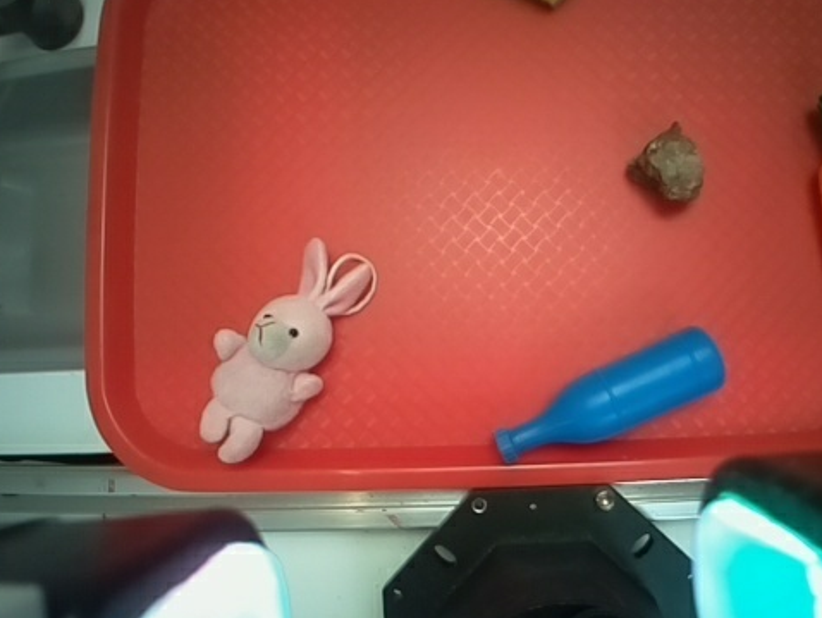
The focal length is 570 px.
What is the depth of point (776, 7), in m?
0.296
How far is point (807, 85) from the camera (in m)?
0.294
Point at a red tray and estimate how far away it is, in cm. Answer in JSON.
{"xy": [121, 231], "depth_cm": 27.8}
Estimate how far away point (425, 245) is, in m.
0.285
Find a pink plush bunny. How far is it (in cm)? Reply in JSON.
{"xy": [276, 357], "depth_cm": 25.9}
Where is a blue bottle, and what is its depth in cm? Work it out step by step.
Pixel: (614, 395)
Endpoints: (499, 454), (719, 351)
Span in pixels = sqrt((719 - 499)**2 + (454 - 351)**2) = 243 px
Real span ~ 10.8 cm
Distance = focal length * real span / span in pixels = 570 * 10.8 / 243 = 25.3 cm
